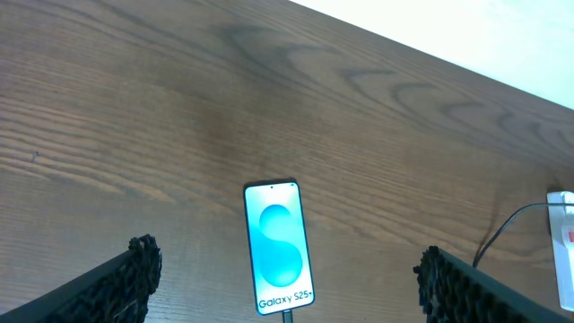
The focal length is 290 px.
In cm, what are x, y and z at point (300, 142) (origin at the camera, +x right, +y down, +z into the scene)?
(1.7, -2.8, 42.1)

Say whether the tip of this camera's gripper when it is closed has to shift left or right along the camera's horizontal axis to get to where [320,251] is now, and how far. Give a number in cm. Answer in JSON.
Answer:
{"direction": "right", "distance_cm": 4.3}

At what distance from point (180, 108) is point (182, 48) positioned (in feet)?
0.291

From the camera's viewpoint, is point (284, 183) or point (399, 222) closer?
point (284, 183)

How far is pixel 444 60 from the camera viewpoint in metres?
0.551

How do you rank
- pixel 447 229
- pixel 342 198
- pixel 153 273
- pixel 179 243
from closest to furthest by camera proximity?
pixel 153 273 → pixel 179 243 → pixel 342 198 → pixel 447 229

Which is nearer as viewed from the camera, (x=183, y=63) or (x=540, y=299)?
(x=183, y=63)

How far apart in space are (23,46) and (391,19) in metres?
0.514

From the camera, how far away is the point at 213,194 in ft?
1.206

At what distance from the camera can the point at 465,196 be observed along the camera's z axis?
1.608 feet

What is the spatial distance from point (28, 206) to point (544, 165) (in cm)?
82.8

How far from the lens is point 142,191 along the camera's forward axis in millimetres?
344

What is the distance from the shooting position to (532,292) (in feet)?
1.598

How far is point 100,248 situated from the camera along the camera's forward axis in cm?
31.9

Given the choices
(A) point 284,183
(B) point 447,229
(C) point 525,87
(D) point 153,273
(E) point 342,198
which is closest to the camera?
(D) point 153,273

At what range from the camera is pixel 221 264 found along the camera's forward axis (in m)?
0.353

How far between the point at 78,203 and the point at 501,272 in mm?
623

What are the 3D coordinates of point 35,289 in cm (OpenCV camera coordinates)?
(-25.9, 13.0, 29.5)

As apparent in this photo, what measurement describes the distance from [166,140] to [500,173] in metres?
0.568

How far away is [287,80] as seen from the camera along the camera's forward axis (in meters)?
0.437

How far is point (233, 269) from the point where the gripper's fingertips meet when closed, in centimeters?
28.6

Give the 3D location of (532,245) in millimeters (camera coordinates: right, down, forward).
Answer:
(431, 148, 511)

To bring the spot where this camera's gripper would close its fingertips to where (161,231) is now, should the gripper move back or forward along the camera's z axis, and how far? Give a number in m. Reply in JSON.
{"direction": "forward", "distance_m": 0.246}

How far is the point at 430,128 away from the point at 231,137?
34.0 centimetres

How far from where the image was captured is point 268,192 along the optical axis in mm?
380

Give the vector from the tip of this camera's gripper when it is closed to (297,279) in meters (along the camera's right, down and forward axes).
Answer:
(0.011, 0.114, 0.271)
